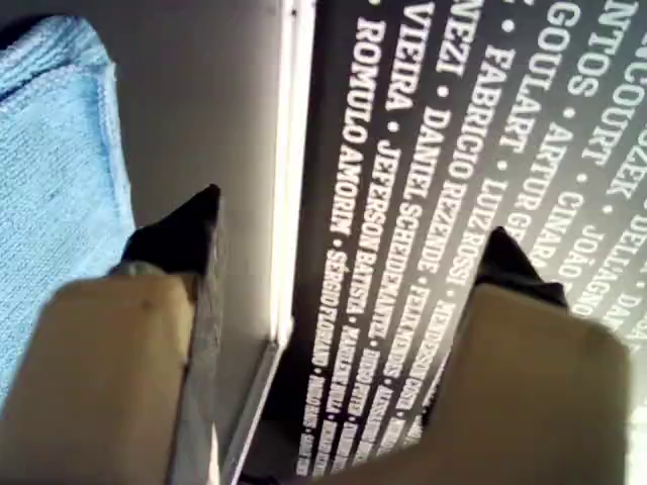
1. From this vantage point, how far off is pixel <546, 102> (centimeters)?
54.7 cm.
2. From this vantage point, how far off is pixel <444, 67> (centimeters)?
54.9 cm.
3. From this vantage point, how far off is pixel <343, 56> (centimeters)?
57.0 cm.
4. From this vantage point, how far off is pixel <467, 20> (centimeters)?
51.0 cm.
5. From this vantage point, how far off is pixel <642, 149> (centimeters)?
55.4 cm.
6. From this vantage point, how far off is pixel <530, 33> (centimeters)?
50.4 cm.
